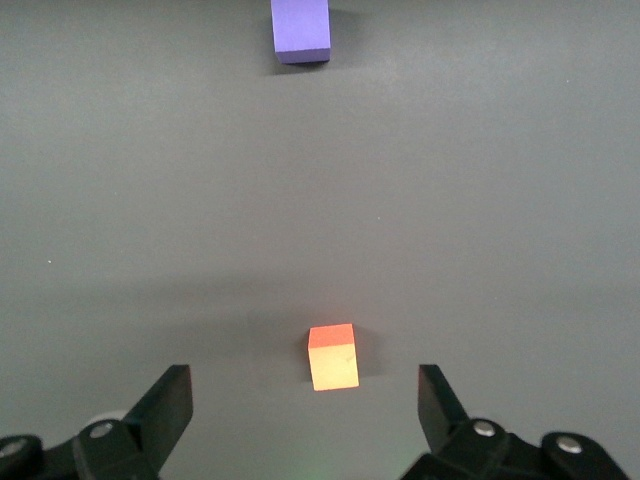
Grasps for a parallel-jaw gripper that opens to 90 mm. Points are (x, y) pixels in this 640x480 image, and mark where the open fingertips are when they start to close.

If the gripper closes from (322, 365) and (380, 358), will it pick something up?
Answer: No

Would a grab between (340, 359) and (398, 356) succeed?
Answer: No

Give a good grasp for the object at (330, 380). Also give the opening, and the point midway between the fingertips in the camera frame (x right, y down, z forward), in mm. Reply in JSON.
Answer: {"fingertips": [[304, 358], [362, 351]], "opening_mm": 82, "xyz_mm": [15, 158, 539]}

